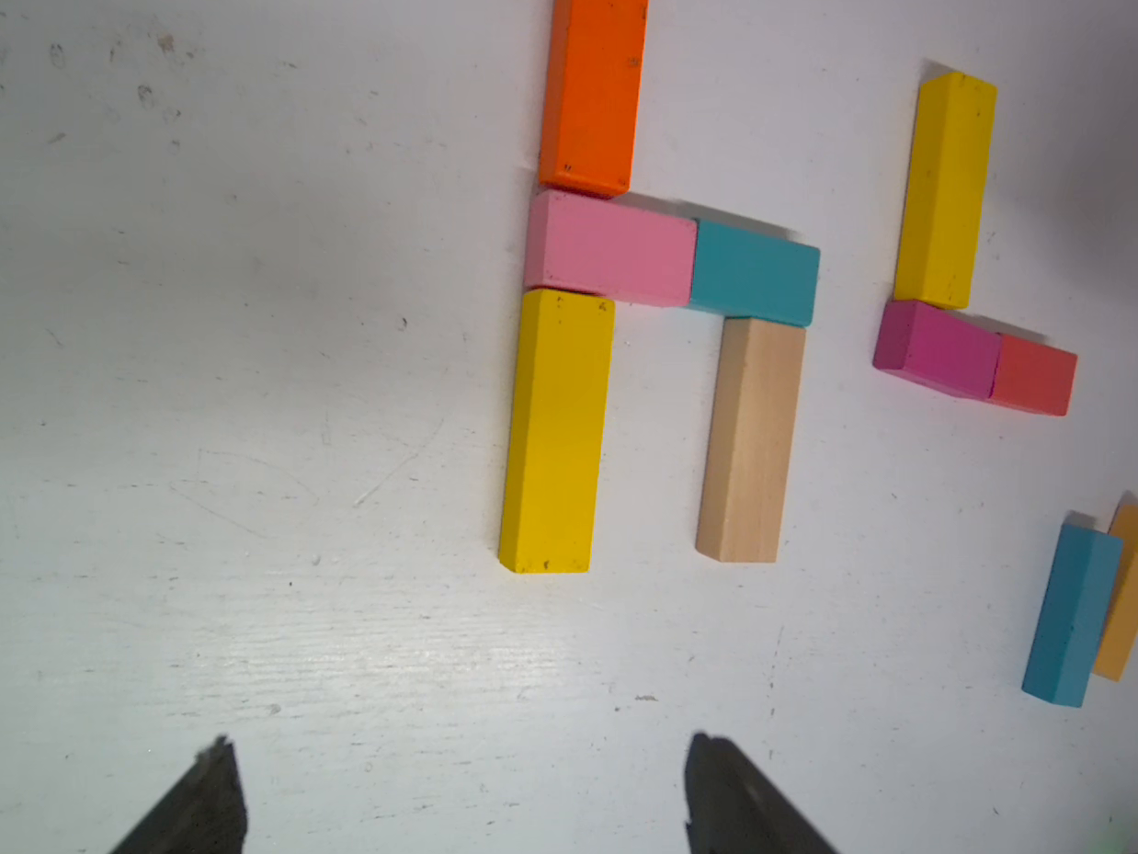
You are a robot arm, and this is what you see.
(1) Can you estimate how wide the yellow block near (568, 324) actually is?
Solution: 32 mm.
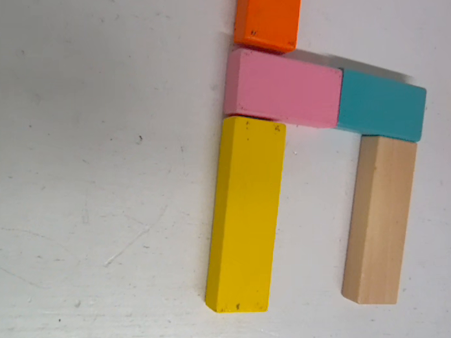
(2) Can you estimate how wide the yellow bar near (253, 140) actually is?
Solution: 31 mm.
